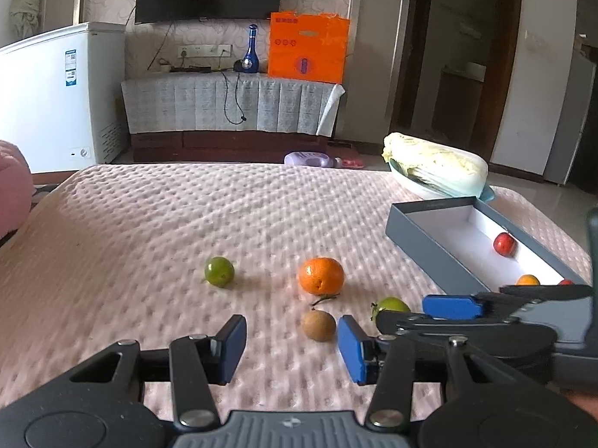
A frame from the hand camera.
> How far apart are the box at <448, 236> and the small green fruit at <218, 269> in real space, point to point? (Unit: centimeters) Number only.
30
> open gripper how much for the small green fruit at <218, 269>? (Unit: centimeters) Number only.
3
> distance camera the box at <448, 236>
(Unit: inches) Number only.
16
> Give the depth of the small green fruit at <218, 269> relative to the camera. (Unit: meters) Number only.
0.28
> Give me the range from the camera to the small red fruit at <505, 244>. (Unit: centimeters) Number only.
37
